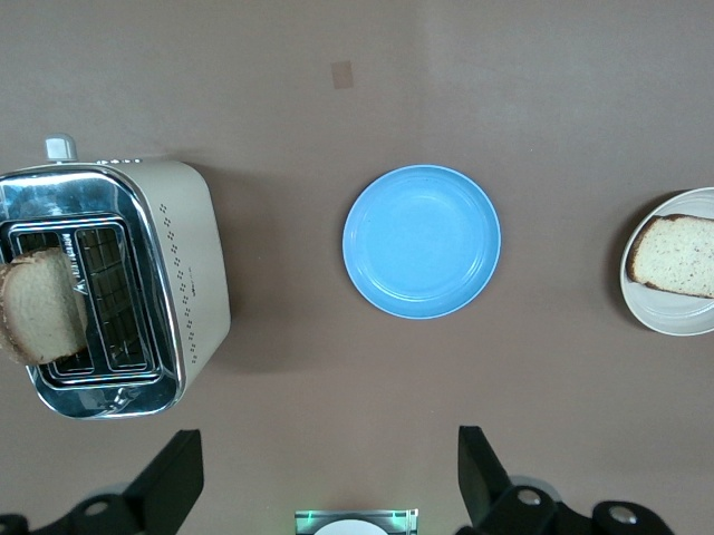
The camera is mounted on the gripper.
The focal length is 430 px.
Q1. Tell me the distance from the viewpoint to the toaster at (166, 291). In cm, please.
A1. That's 40.1 centimeters.

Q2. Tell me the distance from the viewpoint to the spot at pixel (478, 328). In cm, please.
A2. That's 60.2 centimeters.

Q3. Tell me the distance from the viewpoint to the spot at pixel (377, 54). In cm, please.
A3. That's 50.6 centimeters.

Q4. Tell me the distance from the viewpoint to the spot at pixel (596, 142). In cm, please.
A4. That's 53.4 centimeters.

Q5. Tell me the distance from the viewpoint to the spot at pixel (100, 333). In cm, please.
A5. That's 41.1 centimeters.

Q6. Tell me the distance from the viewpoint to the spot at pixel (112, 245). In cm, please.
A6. That's 40.7 centimeters.

